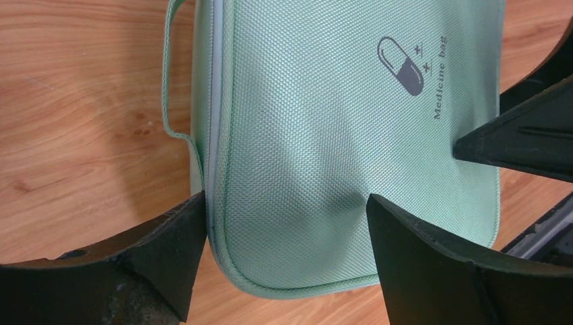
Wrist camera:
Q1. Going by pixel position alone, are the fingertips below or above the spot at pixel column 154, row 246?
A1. Above.

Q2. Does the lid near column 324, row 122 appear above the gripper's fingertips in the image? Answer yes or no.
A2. Yes.

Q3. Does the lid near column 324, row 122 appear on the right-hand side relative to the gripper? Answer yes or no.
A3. Yes.

